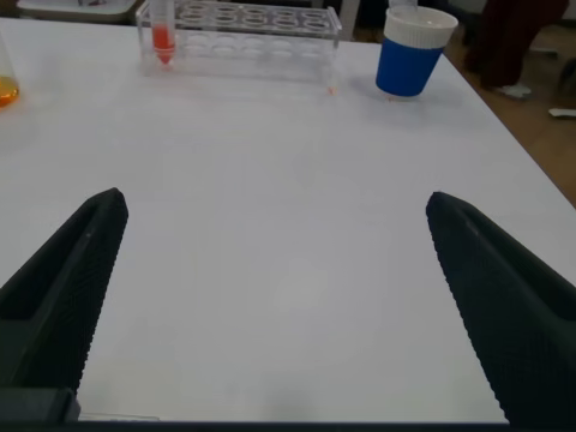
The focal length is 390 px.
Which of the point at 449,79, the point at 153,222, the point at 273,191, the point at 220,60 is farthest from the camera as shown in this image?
the point at 449,79

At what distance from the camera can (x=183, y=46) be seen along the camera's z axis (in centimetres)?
47.9

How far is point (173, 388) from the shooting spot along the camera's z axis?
0.703 ft

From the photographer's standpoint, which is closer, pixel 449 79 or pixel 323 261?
pixel 323 261

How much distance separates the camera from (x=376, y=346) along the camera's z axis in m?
0.253

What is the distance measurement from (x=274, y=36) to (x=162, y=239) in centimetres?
31.6

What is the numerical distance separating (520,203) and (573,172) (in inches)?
69.22

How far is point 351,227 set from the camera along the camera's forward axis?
32.8 centimetres

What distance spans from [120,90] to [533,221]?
45.3 centimetres

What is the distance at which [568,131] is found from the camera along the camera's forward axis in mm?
2090

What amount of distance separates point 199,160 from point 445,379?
26.7 cm

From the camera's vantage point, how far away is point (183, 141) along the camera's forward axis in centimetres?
38.9

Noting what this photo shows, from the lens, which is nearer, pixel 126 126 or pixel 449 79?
pixel 126 126

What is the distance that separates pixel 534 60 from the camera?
110.46 inches

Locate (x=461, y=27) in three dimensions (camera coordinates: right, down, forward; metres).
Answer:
(1.340, -1.472, 3.179)

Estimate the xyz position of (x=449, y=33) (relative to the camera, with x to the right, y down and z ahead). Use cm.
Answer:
(17.6, -20.1, 44.7)

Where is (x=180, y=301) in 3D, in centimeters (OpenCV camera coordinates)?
(-7.2, 5.8, 25.5)

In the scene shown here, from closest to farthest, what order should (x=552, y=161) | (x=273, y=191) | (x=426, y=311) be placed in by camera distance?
(x=426, y=311)
(x=273, y=191)
(x=552, y=161)

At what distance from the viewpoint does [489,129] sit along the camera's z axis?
0.475 m

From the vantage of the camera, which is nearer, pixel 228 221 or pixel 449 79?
pixel 228 221

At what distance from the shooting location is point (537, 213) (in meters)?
0.371

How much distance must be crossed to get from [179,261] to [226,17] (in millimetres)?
347

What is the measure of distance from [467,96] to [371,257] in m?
0.336
